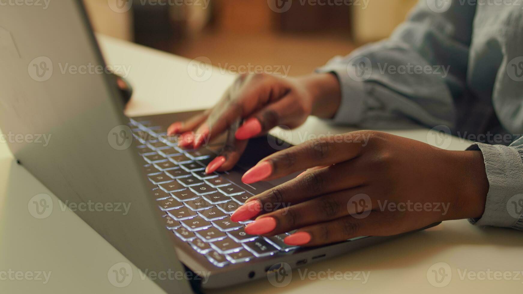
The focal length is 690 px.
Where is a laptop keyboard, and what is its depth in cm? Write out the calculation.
Position in the image: (199, 199)
Opposite edges: (130, 121), (253, 258)
Size in pixels = sqrt((253 - 130)^2 + (258 - 121)^2) = 184 px
True size ≈ 21.6 cm
Distance from the camera = focal length * true size / size in pixels = 690 * 21.6 / 184 = 81.0 cm
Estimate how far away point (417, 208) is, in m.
0.765
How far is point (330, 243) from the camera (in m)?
0.733
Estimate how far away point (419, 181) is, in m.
0.773
